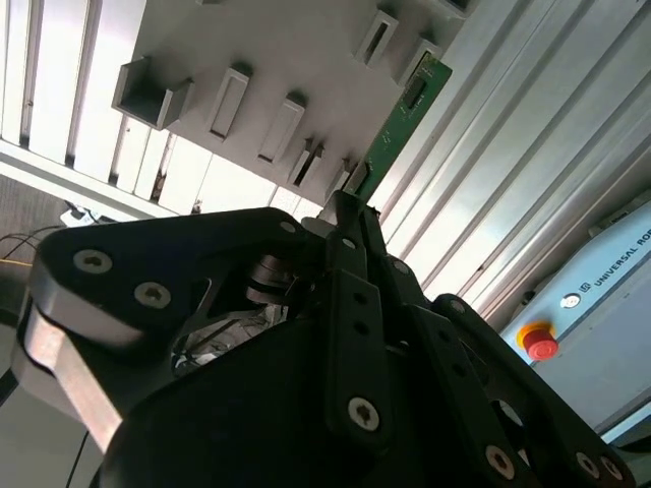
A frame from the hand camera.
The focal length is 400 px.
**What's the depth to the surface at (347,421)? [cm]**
6.3 cm

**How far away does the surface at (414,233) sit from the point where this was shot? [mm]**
387 mm

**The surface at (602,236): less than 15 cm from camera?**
no

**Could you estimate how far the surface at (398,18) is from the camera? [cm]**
28.7 cm

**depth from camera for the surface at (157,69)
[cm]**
31.1 cm

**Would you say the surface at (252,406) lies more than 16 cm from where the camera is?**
no

